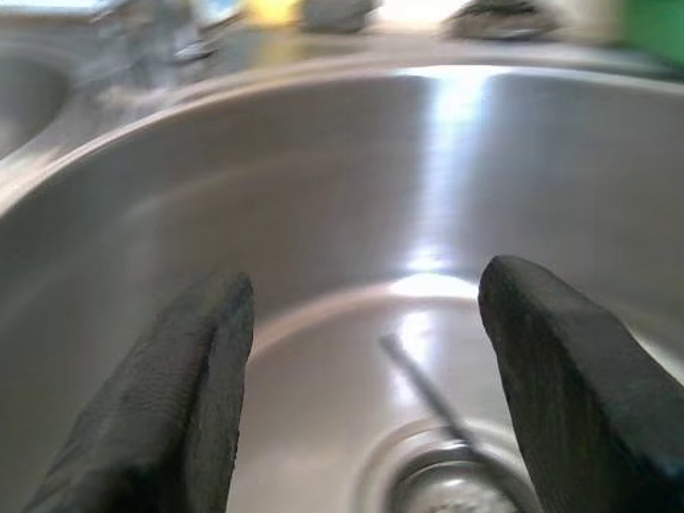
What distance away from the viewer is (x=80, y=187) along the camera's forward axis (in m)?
0.225

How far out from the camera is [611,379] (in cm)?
6.3

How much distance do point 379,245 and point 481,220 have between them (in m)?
0.067

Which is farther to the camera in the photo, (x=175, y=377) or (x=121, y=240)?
(x=121, y=240)

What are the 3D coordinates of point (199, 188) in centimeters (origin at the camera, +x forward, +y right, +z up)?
(28.0, -7.6, 3.6)

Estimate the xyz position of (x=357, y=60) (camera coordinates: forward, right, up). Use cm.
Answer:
(32.1, 0.9, 11.8)

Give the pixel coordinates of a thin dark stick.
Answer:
[424, 391]

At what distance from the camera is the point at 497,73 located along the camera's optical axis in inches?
11.96

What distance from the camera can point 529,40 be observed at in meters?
0.327

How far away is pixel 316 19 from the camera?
37.1cm

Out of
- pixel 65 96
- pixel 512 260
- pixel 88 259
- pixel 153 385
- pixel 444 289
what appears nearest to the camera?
pixel 153 385

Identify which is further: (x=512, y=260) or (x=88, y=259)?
(x=88, y=259)

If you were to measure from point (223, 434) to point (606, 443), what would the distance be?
4.9 centimetres

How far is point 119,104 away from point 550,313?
0.256 m

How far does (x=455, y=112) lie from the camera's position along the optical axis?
318mm

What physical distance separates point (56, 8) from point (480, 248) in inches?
13.90

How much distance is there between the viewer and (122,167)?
24.6 centimetres

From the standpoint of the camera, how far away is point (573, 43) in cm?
31.8
